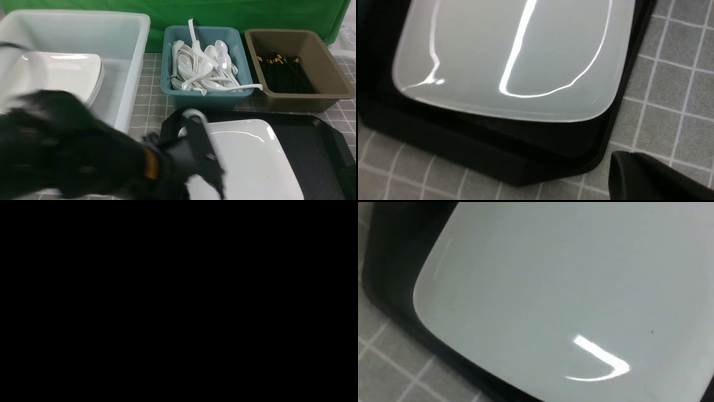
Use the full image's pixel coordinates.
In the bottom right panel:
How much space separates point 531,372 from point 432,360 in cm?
8.4

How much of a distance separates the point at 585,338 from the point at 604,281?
53 mm

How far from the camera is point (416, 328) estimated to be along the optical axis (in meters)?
0.367

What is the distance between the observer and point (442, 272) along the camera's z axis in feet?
1.206

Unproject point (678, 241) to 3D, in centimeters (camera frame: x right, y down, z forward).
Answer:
(12.2, -5.2, 39.2)

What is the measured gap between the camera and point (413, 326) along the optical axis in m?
0.367

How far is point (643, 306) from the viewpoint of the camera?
0.377m

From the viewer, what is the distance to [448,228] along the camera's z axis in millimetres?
376

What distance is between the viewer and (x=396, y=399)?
1.160 feet

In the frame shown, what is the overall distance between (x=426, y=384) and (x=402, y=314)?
0.203 ft

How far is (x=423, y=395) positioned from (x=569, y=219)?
0.194 m

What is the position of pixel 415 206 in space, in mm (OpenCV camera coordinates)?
(-100, -78, 377)

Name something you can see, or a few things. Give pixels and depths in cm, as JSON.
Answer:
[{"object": "white square plate", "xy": [579, 277], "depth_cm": 38.4}]

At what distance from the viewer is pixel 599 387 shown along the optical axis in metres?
0.348

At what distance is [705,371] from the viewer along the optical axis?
34.4 centimetres
